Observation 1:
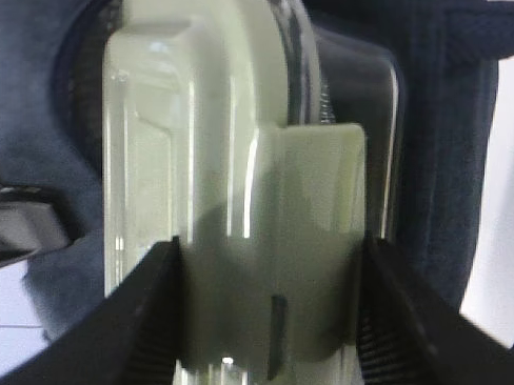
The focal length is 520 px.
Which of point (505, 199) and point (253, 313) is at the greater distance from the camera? Point (505, 199).
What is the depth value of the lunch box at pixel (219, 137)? 3.9 in.
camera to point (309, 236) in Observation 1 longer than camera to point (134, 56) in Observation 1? No.
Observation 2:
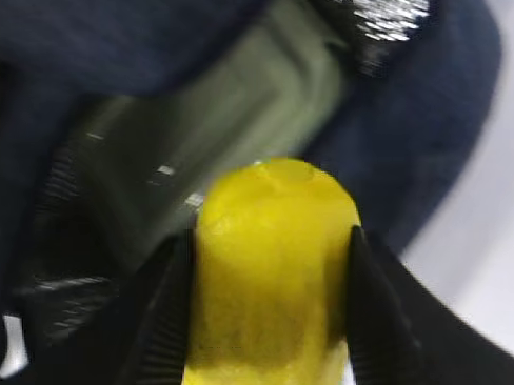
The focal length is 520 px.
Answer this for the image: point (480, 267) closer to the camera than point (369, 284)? No.
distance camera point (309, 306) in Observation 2 4.3 in.
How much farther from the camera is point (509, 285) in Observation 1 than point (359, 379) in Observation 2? 9.7 in.
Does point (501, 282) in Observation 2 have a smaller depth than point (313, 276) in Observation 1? No.
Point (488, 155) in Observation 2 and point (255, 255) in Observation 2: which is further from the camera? Point (488, 155) in Observation 2.
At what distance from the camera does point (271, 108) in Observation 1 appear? 3.7 in.
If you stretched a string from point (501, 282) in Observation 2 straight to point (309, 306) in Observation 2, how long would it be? 6.4 in.
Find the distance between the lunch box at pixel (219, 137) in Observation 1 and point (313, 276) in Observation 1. 1.3 in.
